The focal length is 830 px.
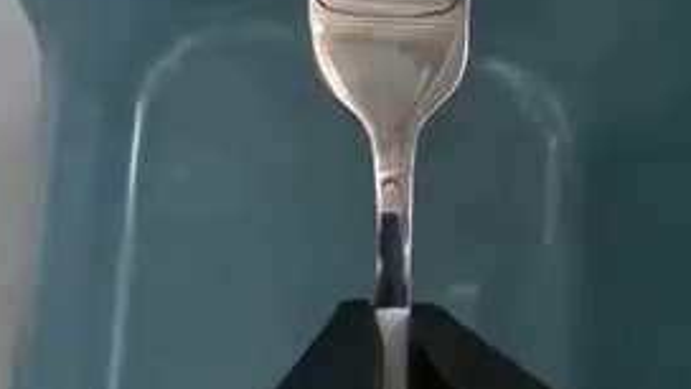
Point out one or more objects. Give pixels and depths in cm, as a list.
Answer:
- silver fork (389, 11): 11.4 cm
- bin (181, 214): 21.5 cm

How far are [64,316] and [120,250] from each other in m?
0.04

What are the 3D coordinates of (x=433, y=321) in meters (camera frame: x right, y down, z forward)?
(0.010, 0.015, 0.099)

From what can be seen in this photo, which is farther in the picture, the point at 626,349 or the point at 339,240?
the point at 339,240

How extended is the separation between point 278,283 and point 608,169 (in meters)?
0.09

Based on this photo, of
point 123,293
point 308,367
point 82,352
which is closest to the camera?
point 308,367

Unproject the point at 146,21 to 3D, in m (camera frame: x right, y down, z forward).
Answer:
(-0.048, -0.042, 0.200)

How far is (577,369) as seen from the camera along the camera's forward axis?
0.22m

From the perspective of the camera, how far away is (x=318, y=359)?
0.09 meters

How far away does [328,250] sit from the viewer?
221mm

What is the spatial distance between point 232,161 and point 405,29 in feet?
0.37

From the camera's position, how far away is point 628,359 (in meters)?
0.20

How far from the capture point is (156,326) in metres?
0.21

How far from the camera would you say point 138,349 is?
210 millimetres

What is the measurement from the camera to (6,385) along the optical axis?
0.20 m

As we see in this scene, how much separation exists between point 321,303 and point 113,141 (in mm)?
68

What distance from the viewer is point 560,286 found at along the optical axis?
226 mm

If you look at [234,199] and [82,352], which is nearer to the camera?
[82,352]
